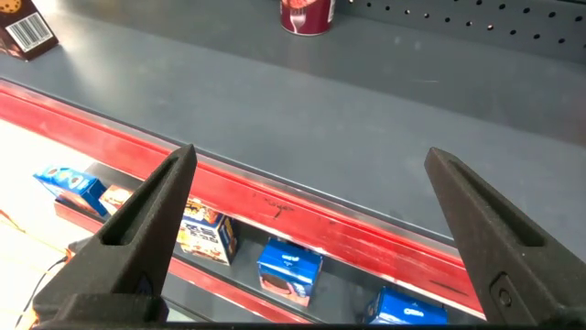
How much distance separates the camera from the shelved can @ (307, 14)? It's 38.6 centimetres away.
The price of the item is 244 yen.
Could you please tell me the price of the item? The item costs 244 yen.
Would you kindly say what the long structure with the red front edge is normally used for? It is a shelf, normally used for holding and displaying goods.
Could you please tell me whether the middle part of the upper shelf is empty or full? Empty.
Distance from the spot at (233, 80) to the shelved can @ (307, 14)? It comes to 13.6 centimetres.
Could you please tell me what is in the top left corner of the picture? It is a dark brown box with a barcode on it.
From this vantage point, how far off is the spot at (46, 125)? Roughly 32.0 centimetres.
